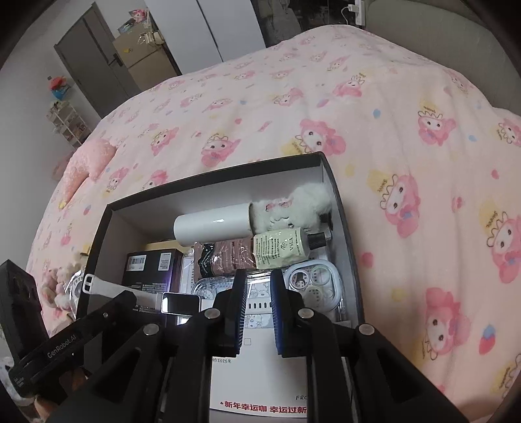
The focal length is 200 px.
- Need depth of the fluffy toy from the camera.
- It's about 197 mm away.
- Would the cream tube make it through a 60 mm-wide passage? Write 1 for yes and 0 for no.
- 1
- Please work out how wide the white roll is.
- Roughly 38 mm.
- Let me know the depth of the phone case.
- It's 169 mm away.
- Before I go further, how long is the cream tube?
- Somewhere around 67 mm.
- Need to know the nearer one: the black open box or the cream tube.
- It's the black open box.
- What is the Euclidean distance between the phone case at (x=313, y=280) and the white roll at (x=212, y=225)?
- Estimated: 124 mm.
- For the black carton and the brown pouch, whose distance to the camera is larger?
- The black carton, it's more distant.
